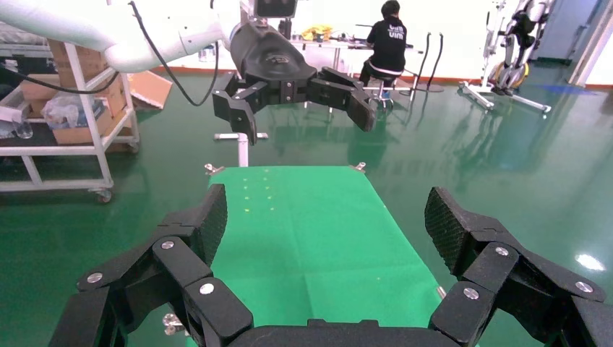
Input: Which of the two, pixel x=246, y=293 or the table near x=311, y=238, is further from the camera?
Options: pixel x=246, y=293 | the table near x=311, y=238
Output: the table near x=311, y=238
